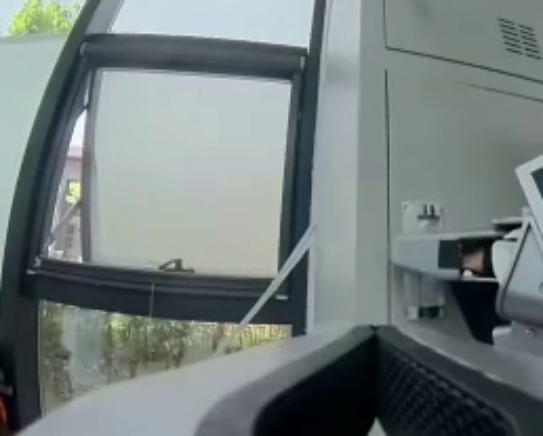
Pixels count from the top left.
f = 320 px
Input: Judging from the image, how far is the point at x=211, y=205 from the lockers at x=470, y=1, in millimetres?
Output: 1013 mm
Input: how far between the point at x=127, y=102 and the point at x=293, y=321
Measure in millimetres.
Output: 1003 mm
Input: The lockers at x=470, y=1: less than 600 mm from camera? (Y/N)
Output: Y
